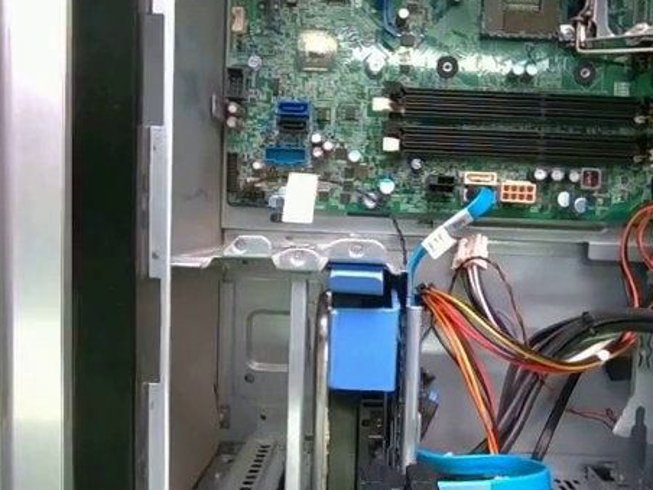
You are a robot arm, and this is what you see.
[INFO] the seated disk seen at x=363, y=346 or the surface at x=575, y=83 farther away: the surface at x=575, y=83
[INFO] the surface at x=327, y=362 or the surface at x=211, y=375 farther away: the surface at x=211, y=375
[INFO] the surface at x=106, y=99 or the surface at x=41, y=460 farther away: the surface at x=41, y=460
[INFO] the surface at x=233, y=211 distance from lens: 328 millimeters
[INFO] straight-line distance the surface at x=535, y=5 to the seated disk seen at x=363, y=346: 227 millimeters
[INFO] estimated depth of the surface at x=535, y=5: 304 millimeters
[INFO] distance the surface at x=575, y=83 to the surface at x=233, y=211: 201 millimeters
